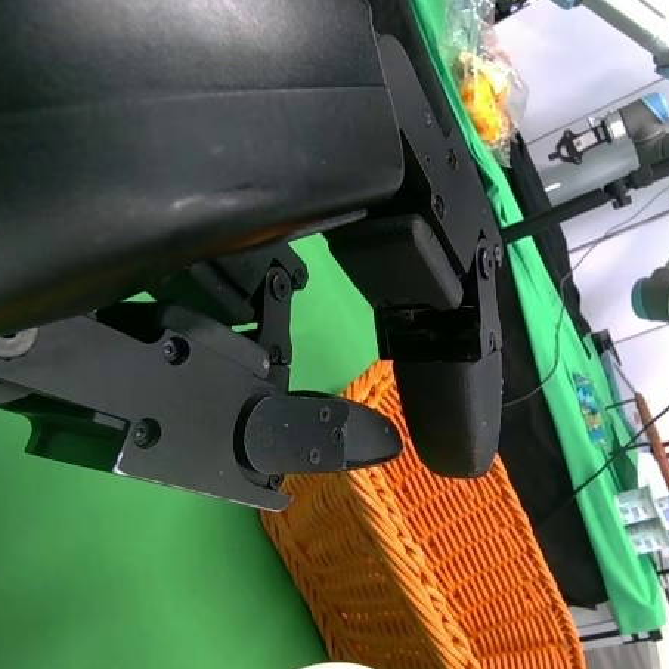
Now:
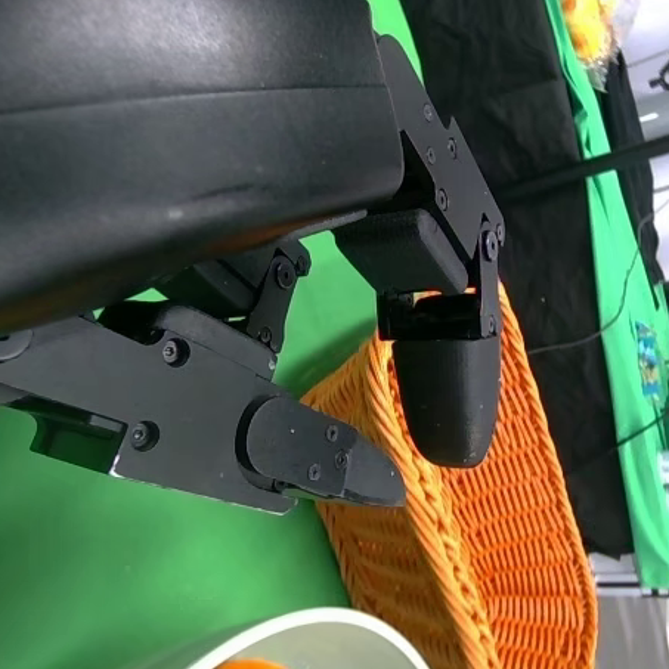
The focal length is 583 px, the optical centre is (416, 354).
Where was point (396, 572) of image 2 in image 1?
[385, 637]
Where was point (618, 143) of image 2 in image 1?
[529, 212]
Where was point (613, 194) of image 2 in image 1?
[532, 256]
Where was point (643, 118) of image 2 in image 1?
[547, 188]
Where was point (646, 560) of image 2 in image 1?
[621, 605]
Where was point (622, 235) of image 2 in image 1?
[546, 293]
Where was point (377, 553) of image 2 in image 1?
[363, 621]
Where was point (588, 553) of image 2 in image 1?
[565, 601]
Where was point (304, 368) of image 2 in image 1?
hidden
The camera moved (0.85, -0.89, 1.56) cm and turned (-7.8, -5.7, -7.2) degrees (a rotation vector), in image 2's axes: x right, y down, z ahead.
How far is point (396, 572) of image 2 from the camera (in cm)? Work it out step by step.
Match in image 1: (385, 637)
Lens distortion: small
Without the rotation = (385, 637) rotated by (7.8, 5.7, 7.2) degrees = (415, 542)
Disparity in y = 542 - 572 = -30 px
Pixels from centre = 542 - 354 = 188 px
Depth = (focal length * move down - pixels from centre * move ahead) / disparity = (583 * (-0.89) - 188 * 1.56) / (-30) = (-518.87 - 293.28) / (-30) = -812.15 / (-30) = 27.1 cm
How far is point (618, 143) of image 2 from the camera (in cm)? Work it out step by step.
Match in image 1: (529, 212)
Lens distortion: small
Without the rotation = (529, 212) rotated by (7.8, 5.7, 7.2) degrees = (620, 140)
Disparity in y = 140 - 143 = -3 px, too small to triangulate
Depth by eye ~ 99.2 cm
